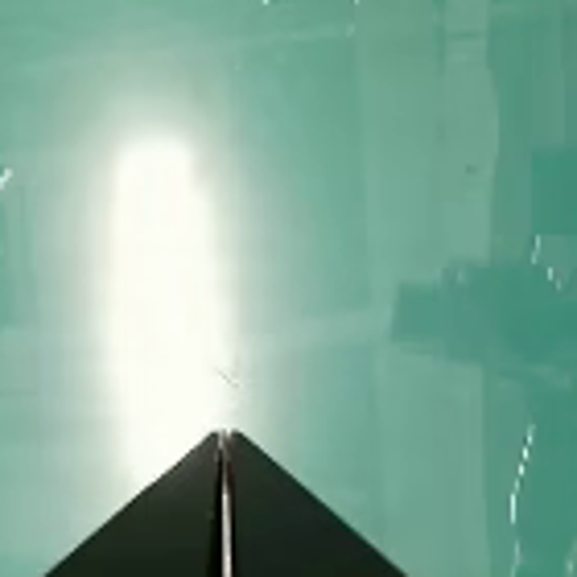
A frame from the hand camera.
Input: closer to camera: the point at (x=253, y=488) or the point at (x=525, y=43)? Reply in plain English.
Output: Looks like the point at (x=253, y=488).
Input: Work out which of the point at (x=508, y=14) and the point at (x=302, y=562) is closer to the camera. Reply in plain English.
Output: The nearer one is the point at (x=302, y=562).
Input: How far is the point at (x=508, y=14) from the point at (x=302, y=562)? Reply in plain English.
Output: I'd say 23.9 cm.
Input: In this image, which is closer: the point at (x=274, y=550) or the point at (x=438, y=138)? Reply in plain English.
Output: The point at (x=274, y=550).
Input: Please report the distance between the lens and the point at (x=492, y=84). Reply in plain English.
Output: That's 31.5 cm.
